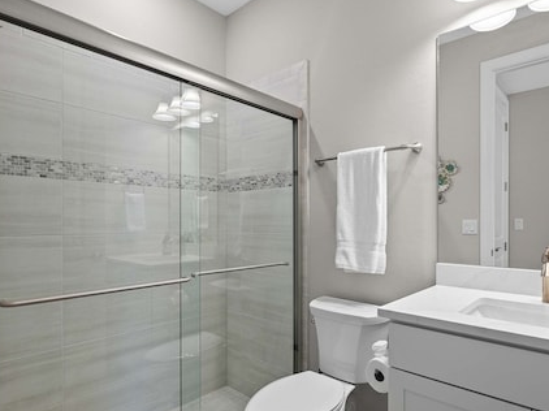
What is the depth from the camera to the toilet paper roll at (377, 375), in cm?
128.2
